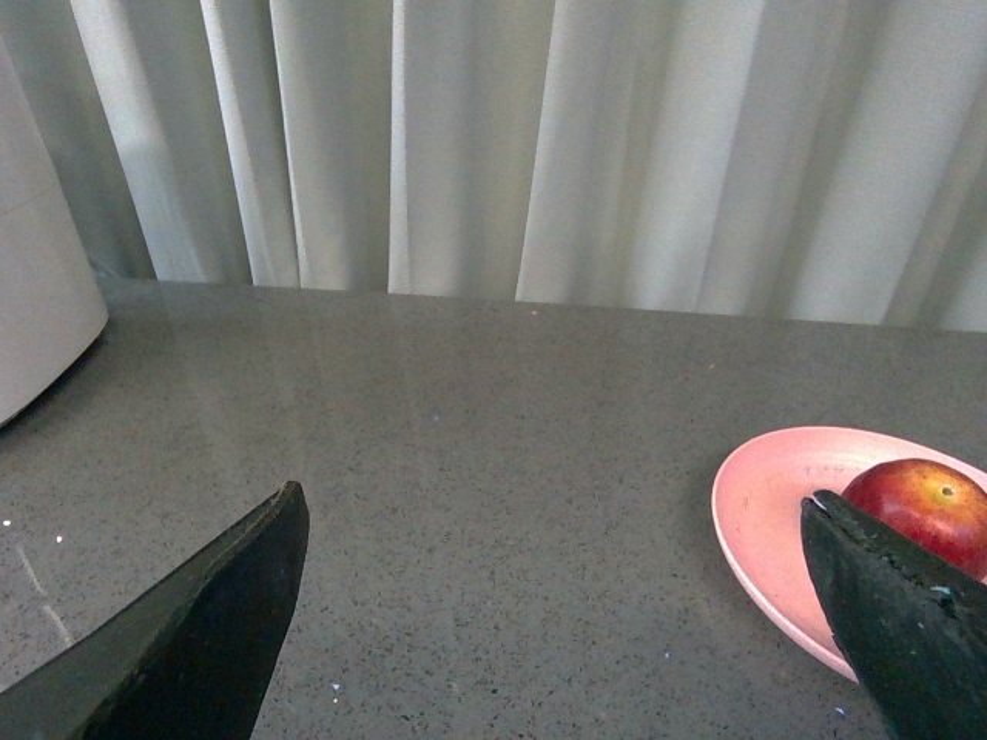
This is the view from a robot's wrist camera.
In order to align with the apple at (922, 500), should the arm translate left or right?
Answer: right
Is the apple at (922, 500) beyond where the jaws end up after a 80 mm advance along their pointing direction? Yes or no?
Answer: yes
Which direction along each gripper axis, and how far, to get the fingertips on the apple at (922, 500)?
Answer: right: 234 mm, down: 161 mm and forward: 185 mm
